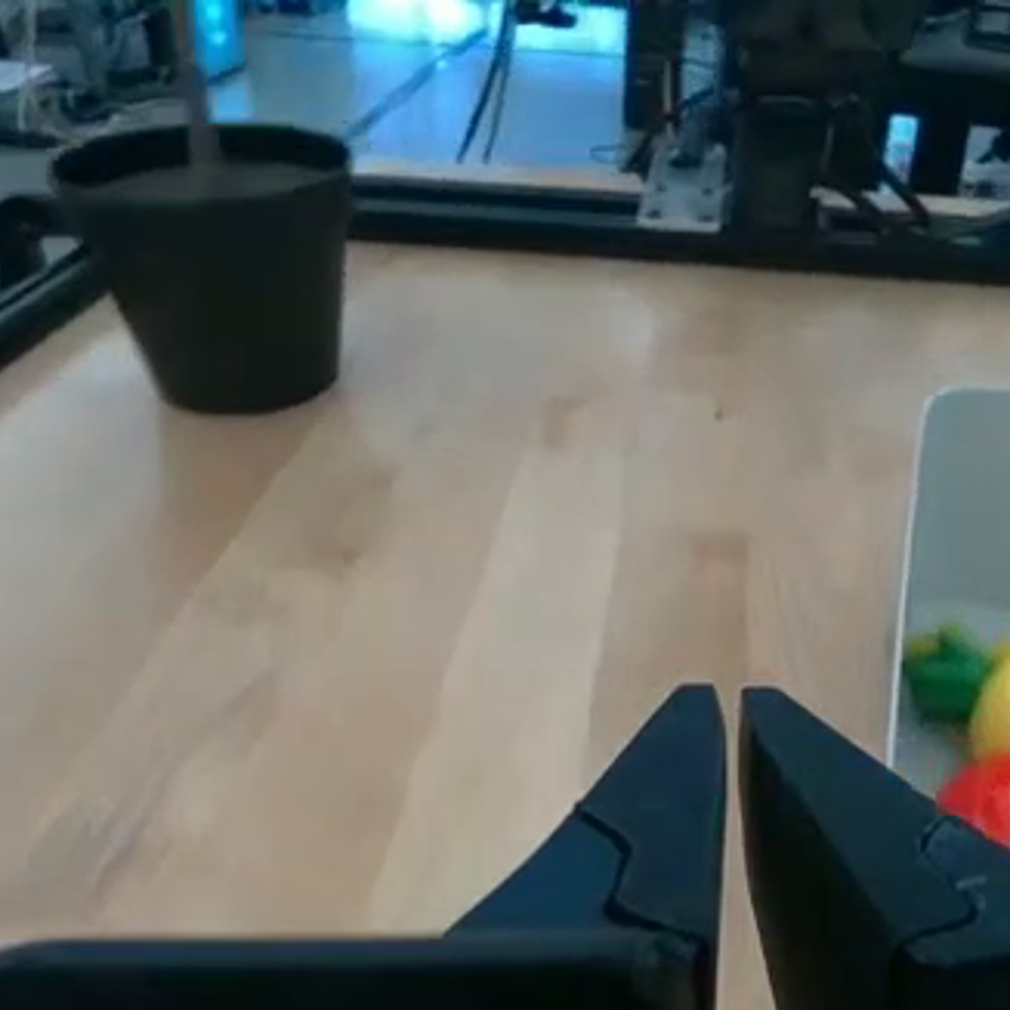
Input: Is the black plant pot at pixel (217, 242)'s width bigger than 5cm?
Output: yes
Input: i need the depth for the black plant pot at pixel (217, 242)
Measure in centimetres. Just the number.
Output: 37.5
